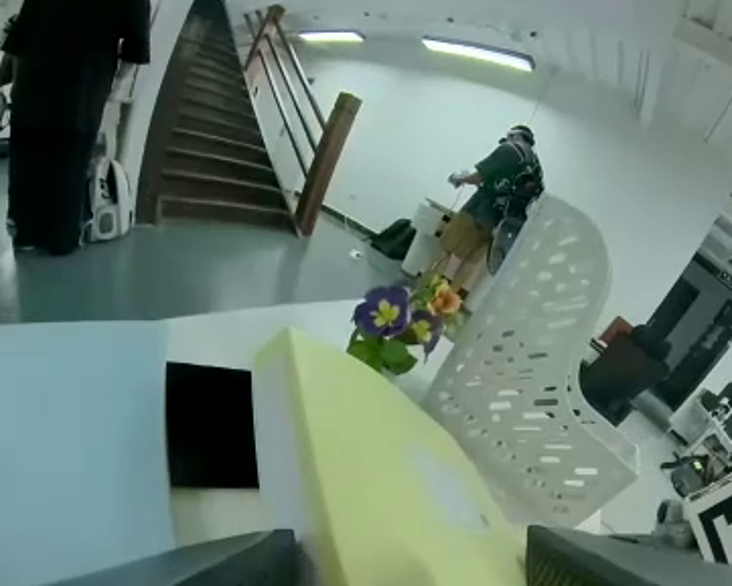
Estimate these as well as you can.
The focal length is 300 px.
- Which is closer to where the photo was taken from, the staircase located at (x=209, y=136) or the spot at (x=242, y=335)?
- That's the spot at (x=242, y=335).
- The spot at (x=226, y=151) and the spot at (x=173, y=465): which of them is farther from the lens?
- The spot at (x=226, y=151) is further away.
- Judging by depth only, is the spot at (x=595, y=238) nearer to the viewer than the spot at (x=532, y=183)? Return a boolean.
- true
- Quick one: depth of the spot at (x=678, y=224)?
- The depth is 193.3 cm.
